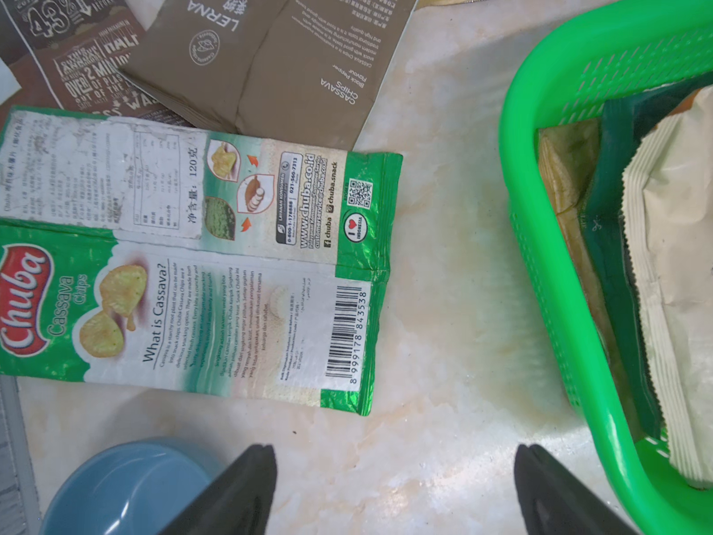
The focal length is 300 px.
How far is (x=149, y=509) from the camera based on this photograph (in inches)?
8.70

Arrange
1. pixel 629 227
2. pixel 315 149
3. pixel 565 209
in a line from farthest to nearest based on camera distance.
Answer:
pixel 315 149 > pixel 565 209 > pixel 629 227

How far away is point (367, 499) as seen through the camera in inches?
8.31

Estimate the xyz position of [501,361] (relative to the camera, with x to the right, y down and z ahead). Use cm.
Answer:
(11.1, 6.7, 21.4)

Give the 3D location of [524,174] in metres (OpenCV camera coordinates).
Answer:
(0.082, -0.042, 0.139)

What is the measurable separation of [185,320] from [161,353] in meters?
0.03

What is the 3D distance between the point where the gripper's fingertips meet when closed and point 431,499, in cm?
16.0

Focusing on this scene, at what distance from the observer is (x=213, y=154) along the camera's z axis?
0.23m

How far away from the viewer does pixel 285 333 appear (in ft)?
0.75

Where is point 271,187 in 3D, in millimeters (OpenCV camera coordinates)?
(-59, -53, 221)

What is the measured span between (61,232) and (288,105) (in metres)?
0.18

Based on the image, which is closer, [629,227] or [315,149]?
[629,227]

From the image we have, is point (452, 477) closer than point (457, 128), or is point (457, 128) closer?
point (452, 477)

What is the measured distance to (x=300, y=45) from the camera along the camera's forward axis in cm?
23.3

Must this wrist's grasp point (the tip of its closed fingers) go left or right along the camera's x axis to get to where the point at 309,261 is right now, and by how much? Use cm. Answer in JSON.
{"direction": "left", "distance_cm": 4.3}

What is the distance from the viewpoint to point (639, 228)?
0.15 metres

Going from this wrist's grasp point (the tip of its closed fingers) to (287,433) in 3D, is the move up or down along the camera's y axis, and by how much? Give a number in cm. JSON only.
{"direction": "down", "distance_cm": 6.1}

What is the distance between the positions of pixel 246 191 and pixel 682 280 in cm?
27.0

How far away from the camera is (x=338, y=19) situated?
23.5 cm

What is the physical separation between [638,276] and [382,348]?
0.16m

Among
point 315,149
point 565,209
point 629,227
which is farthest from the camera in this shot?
point 315,149

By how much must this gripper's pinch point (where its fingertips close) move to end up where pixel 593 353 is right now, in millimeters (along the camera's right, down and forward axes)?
(97, -18, 31)

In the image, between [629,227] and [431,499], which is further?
[431,499]

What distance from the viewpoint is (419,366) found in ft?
0.72

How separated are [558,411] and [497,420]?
0.05 m

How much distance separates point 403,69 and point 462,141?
0.07 m

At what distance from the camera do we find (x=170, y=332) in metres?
0.24
